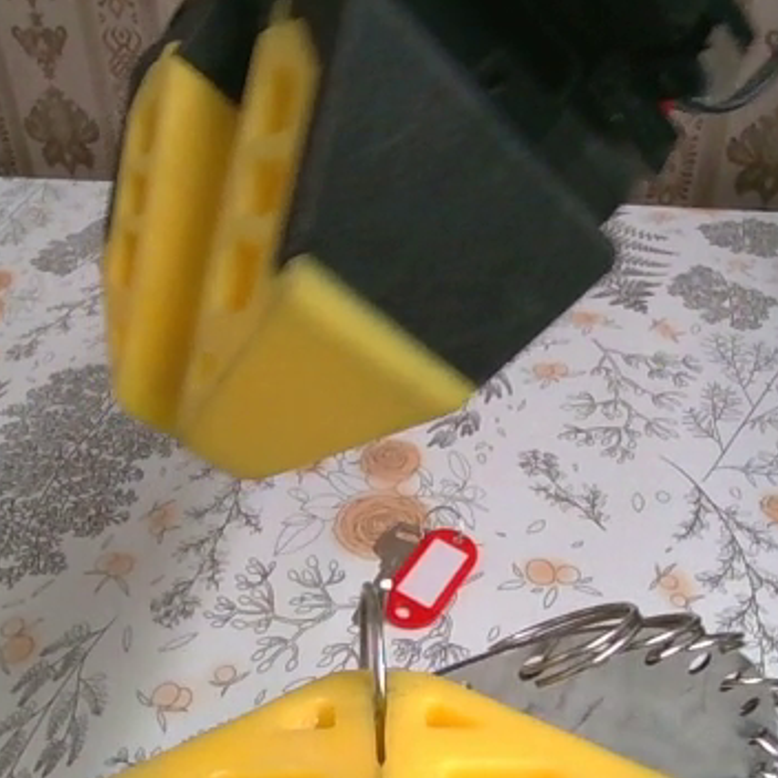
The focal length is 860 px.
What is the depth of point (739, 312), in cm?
47.4
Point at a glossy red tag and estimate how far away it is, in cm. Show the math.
Location: (440, 562)
Endpoints: (405, 564), (453, 596)
Size in pixels = √((453 - 405)² + (596 - 564)²) = 58 px
True size ≈ 2.2 cm
Distance = focal length · true size / size in pixels = 860 · 2.2 / 58 = 32.6 cm
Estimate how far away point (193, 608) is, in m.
0.315
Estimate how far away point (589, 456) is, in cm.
37.8
